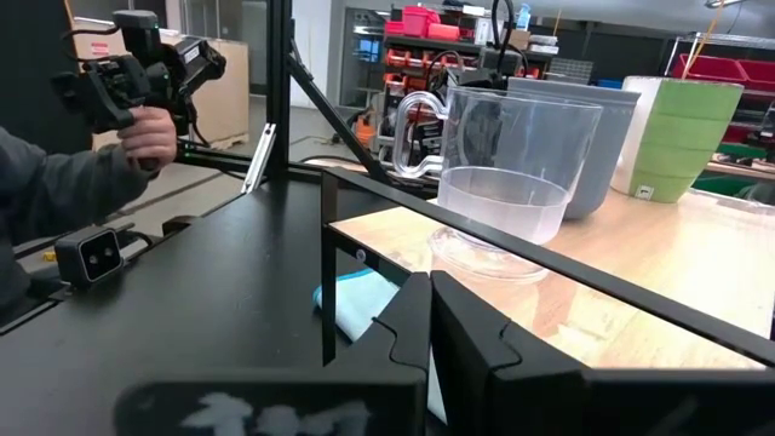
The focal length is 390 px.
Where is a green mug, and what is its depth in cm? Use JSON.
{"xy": [684, 109], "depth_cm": 30.8}
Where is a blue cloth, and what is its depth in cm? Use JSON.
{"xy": [367, 291], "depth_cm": 40.0}
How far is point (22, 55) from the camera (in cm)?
191.1
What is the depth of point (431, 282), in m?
0.09
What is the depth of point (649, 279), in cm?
21.2
